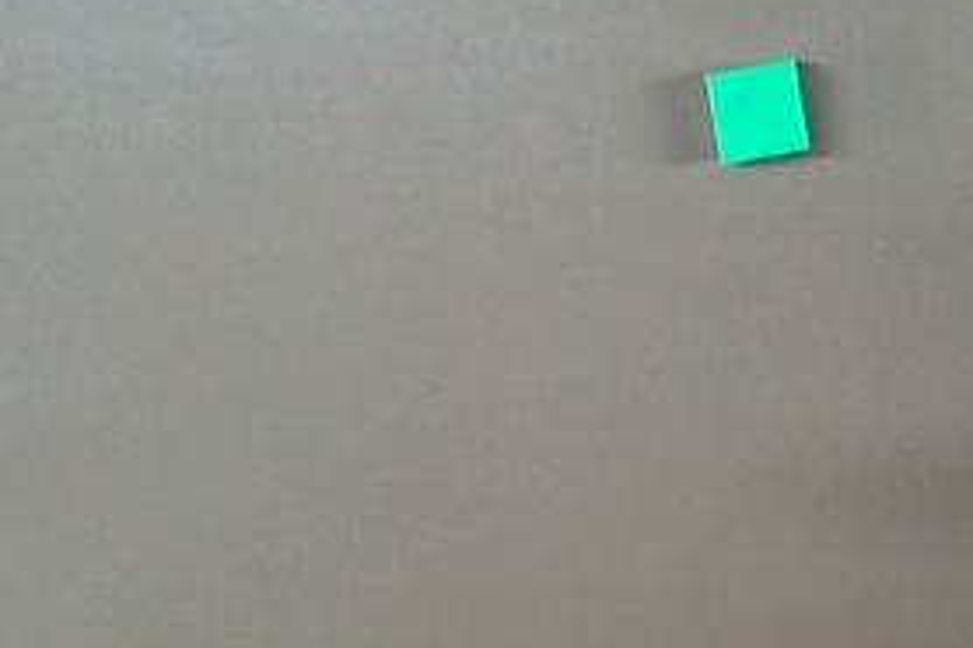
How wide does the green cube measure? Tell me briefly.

Around 4 cm across.

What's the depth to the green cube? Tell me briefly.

The camera is 51 cm from the green cube.

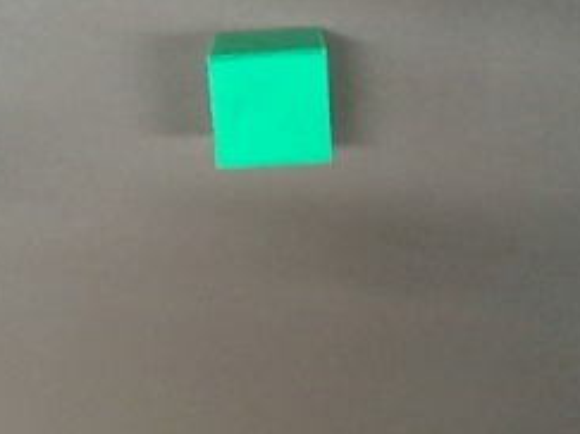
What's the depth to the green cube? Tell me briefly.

The camera is 26 cm from the green cube.

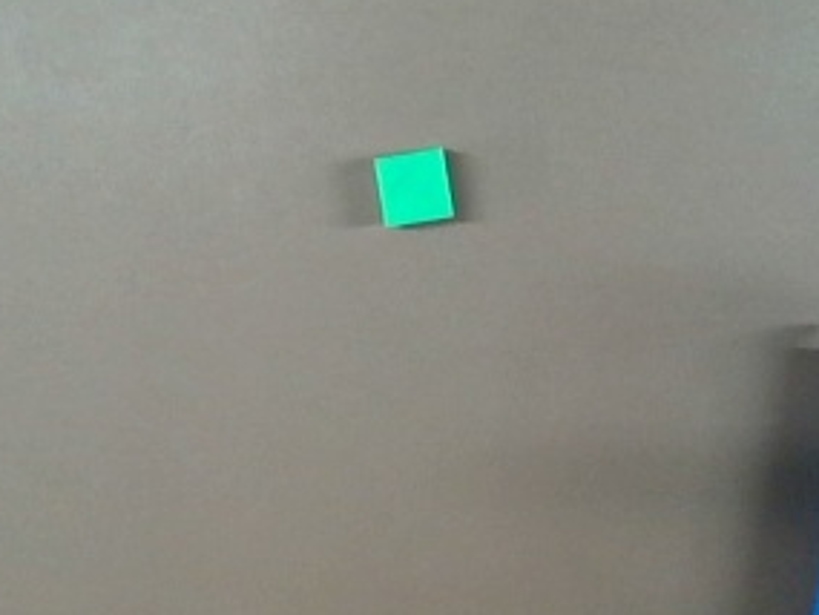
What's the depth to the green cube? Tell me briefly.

The camera is 55 cm from the green cube.

